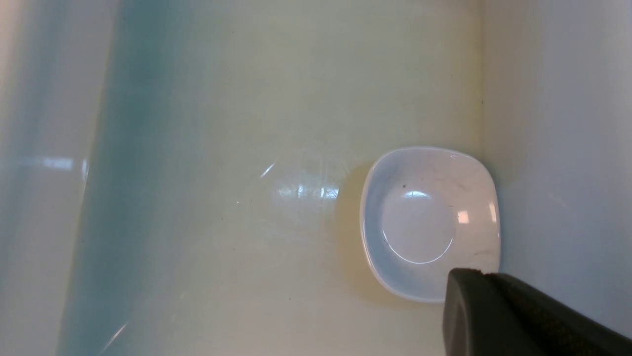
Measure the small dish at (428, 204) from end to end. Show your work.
Actual span ≈ 13.3 cm
Opposite edges: (430, 147), (430, 302)
Span in the image = 302 - 147 = 155 px
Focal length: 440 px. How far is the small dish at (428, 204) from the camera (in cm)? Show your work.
Distance = focal length · actual span / span in the image = 440 · 13.3 / 155 = 37.8 cm
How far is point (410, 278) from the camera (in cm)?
36.7
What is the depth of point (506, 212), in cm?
38.2
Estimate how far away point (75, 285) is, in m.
0.307
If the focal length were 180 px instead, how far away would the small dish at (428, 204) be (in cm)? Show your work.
Distance = focal length · actual span / span in the image = 180 · 13.3 / 155 = 15.4 cm
